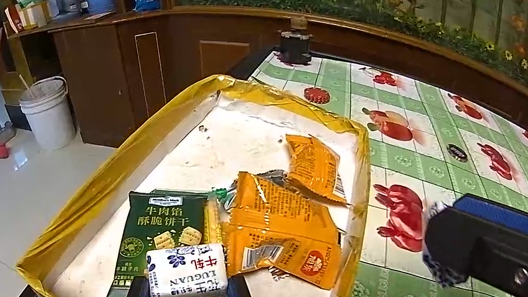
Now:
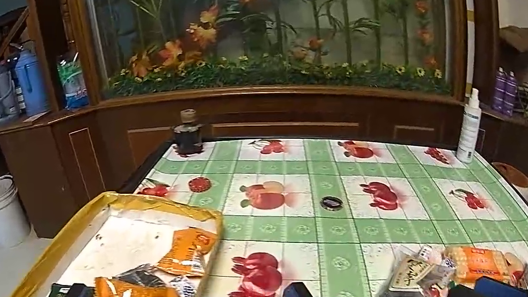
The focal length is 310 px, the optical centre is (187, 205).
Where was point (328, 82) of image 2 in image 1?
[420, 36]
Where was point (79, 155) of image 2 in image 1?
[143, 59]
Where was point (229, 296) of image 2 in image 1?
[378, 231]
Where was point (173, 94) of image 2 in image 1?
[256, 10]
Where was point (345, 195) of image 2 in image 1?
[466, 149]
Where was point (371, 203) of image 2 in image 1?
[491, 166]
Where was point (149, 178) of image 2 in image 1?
[254, 77]
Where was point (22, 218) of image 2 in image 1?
[69, 121]
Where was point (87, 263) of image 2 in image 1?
[189, 158]
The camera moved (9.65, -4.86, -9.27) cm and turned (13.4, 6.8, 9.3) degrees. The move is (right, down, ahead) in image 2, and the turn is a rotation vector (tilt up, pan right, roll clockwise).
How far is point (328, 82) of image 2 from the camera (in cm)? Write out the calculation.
Match in image 1: (420, 36)
Lens distortion: too large to triangulate
Depth by eye ≈ 117.1 cm
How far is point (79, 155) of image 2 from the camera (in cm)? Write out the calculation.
Match in image 1: (143, 59)
Lens distortion: too large to triangulate
Depth by eye ≈ 148.4 cm
